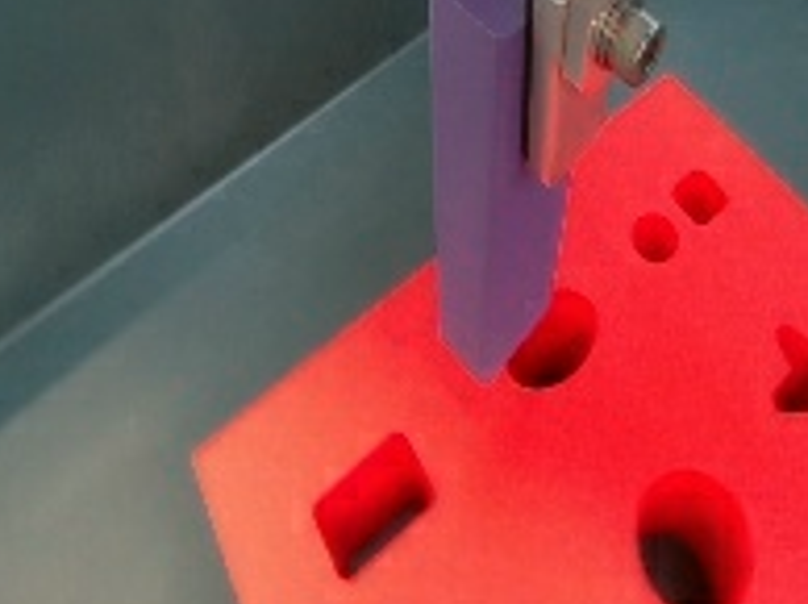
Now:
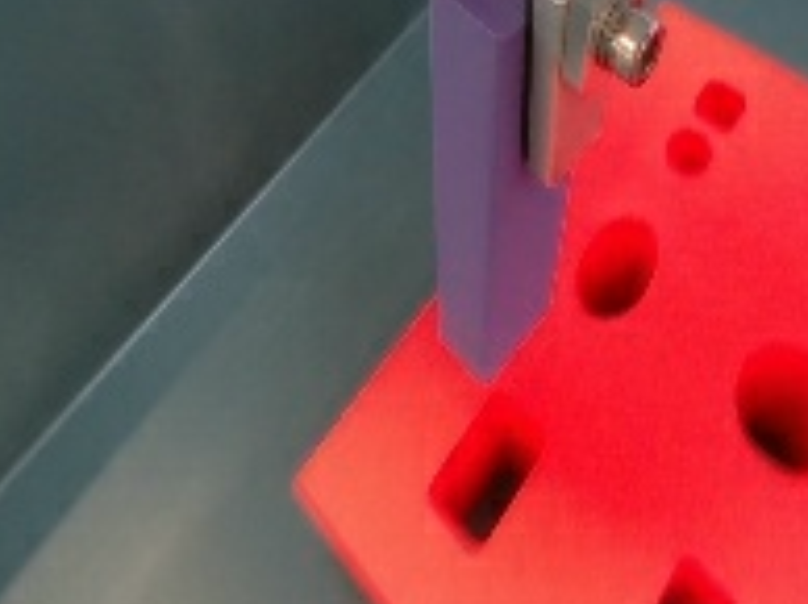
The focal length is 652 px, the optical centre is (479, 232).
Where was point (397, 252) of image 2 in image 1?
[365, 253]
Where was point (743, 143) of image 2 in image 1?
[713, 244]
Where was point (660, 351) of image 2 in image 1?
[573, 439]
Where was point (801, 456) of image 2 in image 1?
[710, 591]
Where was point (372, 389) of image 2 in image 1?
[287, 389]
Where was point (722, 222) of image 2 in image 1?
[671, 323]
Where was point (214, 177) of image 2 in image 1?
[206, 132]
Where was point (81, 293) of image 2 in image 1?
[60, 212]
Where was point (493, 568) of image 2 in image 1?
out of view
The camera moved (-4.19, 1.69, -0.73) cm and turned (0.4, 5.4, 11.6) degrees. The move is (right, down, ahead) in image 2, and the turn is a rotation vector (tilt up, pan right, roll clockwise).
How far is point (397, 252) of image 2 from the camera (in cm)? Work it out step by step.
In image 1: (365, 253)
Lens distortion: small
Corrected for the turn = (365, 253) rotated by (-0.4, -5.4, -11.6) degrees = (308, 287)
Shift in x = 308 - 397 = -89 px
Pixels from centre = 308 - 479 = -171 px
Depth = (focal length * move right - pixels from centre * move ahead) / shift = (652 * (-4.19) - (-171) * (-0.73)) / (-89) = (-2731.88 - 124.83) / (-89) = -2856.71 / (-89) = 32.1 cm
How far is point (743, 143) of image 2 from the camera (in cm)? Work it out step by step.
In image 1: (713, 244)
Lens distortion: small, but non-square pixels can throw off triangulation
Depth by eye ≈ 26.3 cm
